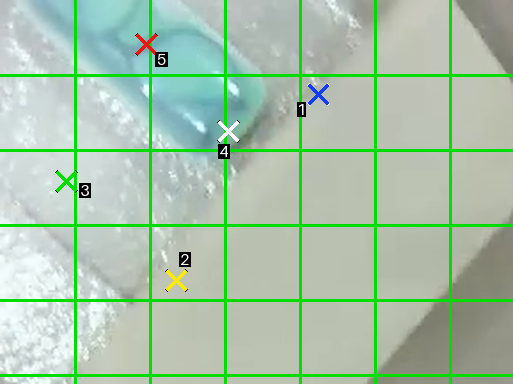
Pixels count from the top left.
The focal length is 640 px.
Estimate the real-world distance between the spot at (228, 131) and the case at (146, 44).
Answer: approx. 6.6 centimeters
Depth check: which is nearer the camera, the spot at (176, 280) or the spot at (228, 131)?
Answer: the spot at (176, 280)
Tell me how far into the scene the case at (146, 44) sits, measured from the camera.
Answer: approx. 33.6 centimeters
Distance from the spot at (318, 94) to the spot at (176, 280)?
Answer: approx. 9.9 centimeters
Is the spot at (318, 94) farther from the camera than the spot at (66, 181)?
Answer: no
